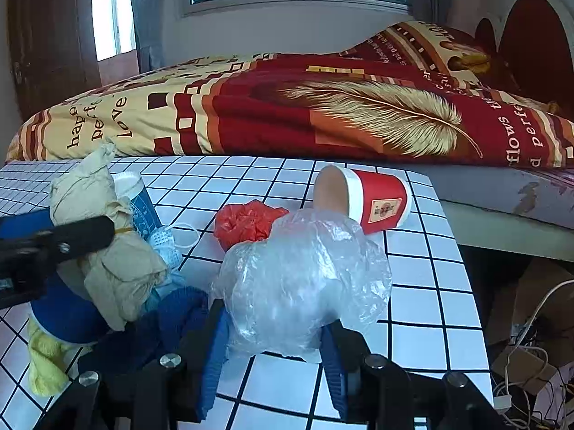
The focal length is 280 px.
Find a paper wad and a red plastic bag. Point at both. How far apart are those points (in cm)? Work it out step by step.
Paper wad: at (120, 267), depth ≈ 14.4 cm
Red plastic bag: at (244, 216), depth ≈ 22.9 cm
Difference across the image ≈ 7.3 cm
Depth difference = 22.9 - 14.4 = 8.5 cm
Straight-line distance = sqrt(difference across the image^2 + depth difference^2) = sqrt(7.3^2 + 8.5^2) = 11.2 cm
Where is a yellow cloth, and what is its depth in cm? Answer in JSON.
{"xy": [44, 359], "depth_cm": 13.4}
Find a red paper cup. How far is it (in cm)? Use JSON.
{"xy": [372, 199], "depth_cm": 22.3}
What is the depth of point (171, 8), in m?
1.487
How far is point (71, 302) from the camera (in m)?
0.146
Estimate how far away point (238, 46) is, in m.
1.586
